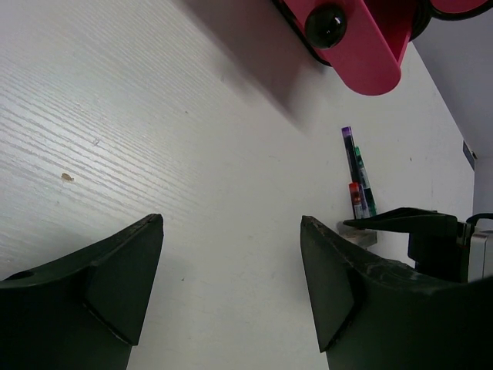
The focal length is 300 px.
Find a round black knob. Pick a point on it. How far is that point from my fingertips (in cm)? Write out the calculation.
Where the fingertips would meet: at (229, 222), depth: about 14.9 cm
Round black knob: at (326, 23), depth: about 21.5 cm
Forward = object depth - fingertip depth = 21.5 - 14.9 = 6.6 cm
Right of the fingertips: about 6.7 cm
Down from the fingertips: about -13.4 cm
Straight-line distance = sqrt(forward^2 + right^2 + down^2) = sqrt(6.6^2 + 6.7^2 + (-13.4)^2) = 16.4 cm
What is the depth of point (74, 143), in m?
0.19
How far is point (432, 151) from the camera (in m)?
0.60
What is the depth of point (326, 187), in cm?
36.0
